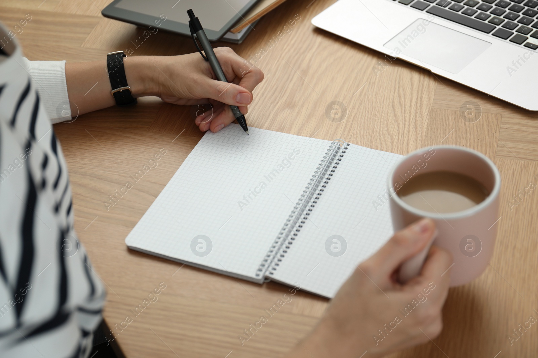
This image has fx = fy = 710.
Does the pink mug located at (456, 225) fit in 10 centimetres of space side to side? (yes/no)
yes
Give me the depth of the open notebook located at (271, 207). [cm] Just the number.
61.3
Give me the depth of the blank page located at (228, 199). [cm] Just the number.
62.2
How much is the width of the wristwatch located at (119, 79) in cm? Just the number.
1.7
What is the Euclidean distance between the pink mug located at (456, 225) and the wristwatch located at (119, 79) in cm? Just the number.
39.4
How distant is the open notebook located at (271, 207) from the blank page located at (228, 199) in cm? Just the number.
4.0
